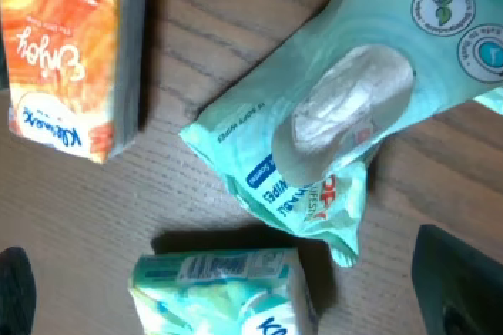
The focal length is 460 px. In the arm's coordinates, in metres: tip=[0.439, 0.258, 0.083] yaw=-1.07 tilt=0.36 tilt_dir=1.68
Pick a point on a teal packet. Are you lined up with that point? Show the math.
Teal packet: pixel (431, 37)
Where the gripper would land: (265, 176)
Offset right in the picture ≈ 0.039 m
Offset up in the picture ≈ 0.045 m
Picture right, in the arm's axes = (cos(yaw), sin(yaw)) = (cos(-1.07), sin(-1.07)) = (0.480, -0.877)
Picture up, in the arm's axes = (-sin(yaw), cos(yaw)) = (0.877, 0.480)
Move = offset right × picture right + offset up × picture up = 0.039 × (0.480, -0.877) + 0.045 × (0.877, 0.480) = (0.058, -0.013) m
New position = tip + move = (0.439, 0.258) + (0.058, -0.013) = (0.497, 0.245) m
Distance to move = √(0.058² + (-0.013)²) = 0.059 m
Lined up (within 0.02 m)? 0.059 ≥ 0.02, so no
